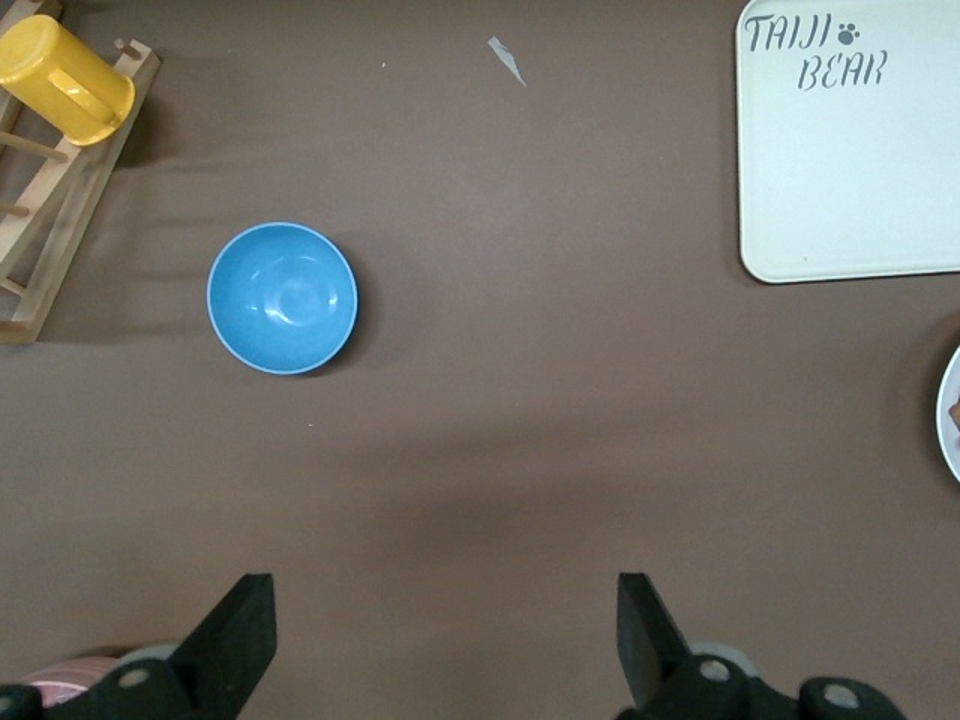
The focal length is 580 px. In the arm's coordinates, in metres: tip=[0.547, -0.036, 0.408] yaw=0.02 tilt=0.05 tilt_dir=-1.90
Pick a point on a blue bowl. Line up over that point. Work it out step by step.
Blue bowl: at (281, 285)
Spot straight below the gripper: (482, 373)
Gap right in the image ≈ -0.188 m
Gap up in the image ≈ 0.089 m
Image right, in the arm's axes = (cos(yaw), sin(yaw)) = (cos(0.02), sin(0.02)) = (1.000, 0.020)
Image up, in the arm's axes = (-sin(yaw), cos(yaw)) = (-0.020, 1.000)
Move = gap right · image right + gap up · image up = -0.188 · (1.000, 0.020) + 0.089 · (-0.020, 1.000) = (-0.190, 0.085) m
New position = tip + move = (0.547, -0.036) + (-0.190, 0.085) = (0.357, 0.049) m
Distance to move = √((-0.190)² + 0.085²) = 0.208 m
Lined up to begin with (within 0.02 m)? 0.208 ≥ 0.02, so no
